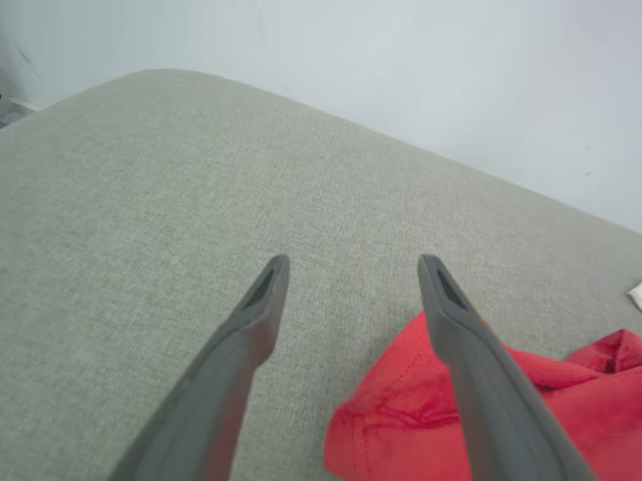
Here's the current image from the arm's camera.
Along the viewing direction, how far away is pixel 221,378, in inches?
2.7

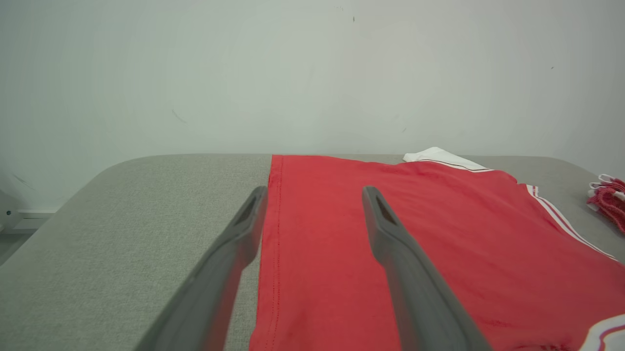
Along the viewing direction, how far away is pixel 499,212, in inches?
12.7

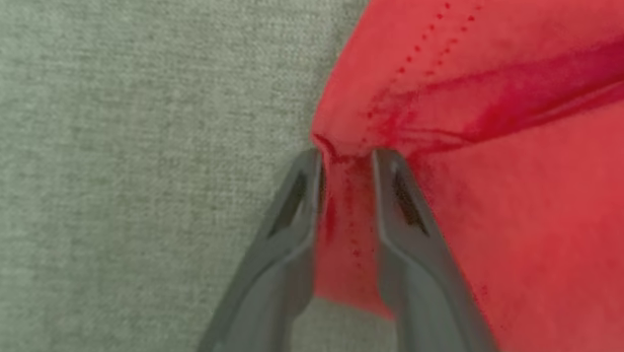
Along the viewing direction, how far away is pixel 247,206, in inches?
3.9

